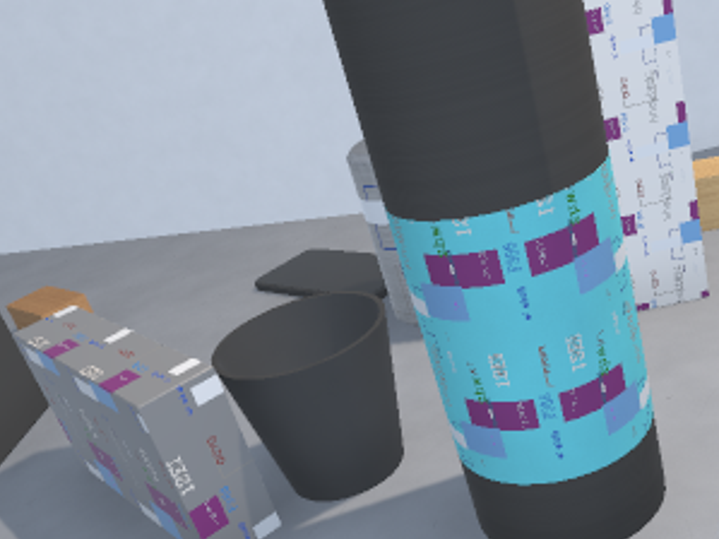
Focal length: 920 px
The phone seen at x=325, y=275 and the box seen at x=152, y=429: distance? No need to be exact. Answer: ~14 inches
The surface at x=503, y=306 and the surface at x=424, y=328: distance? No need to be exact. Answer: ~2 inches
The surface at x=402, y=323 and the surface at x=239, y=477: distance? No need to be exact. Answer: ~9 inches
